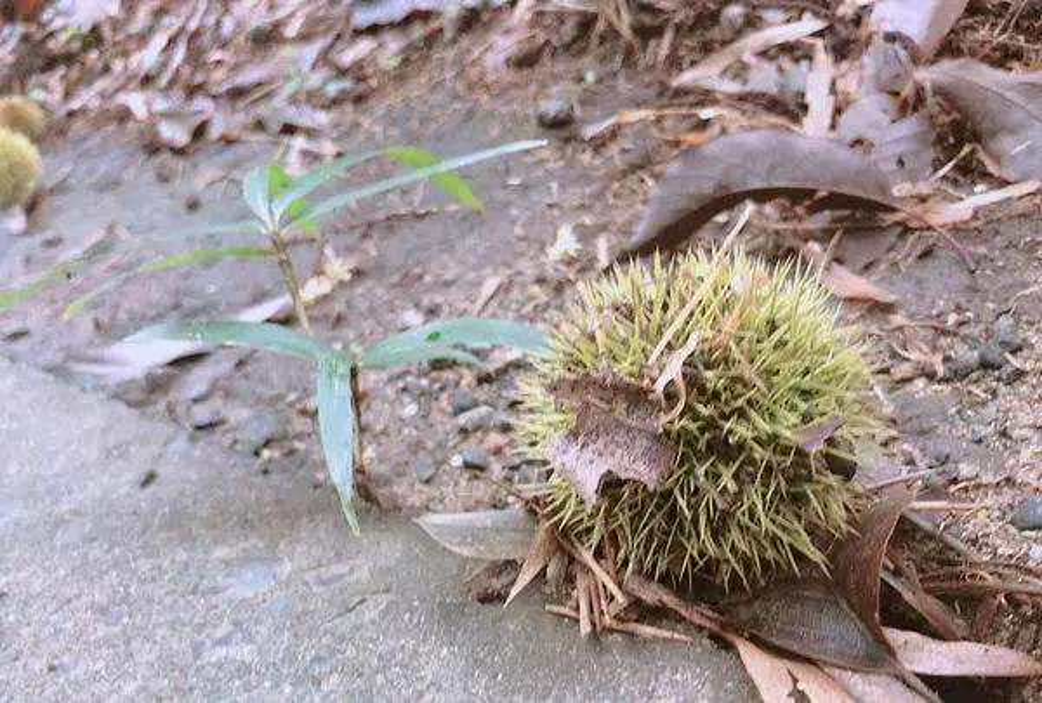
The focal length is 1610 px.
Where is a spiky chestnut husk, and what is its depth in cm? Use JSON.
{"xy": [716, 422], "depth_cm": 29.6}
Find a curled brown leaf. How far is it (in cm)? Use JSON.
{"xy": [758, 183], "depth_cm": 38.6}
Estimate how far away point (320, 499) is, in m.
0.36
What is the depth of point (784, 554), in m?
0.31
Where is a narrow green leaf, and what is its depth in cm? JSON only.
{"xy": [419, 176], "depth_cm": 34.8}
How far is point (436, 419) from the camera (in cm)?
38.3
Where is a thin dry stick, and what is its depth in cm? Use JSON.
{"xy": [704, 285], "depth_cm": 30.4}
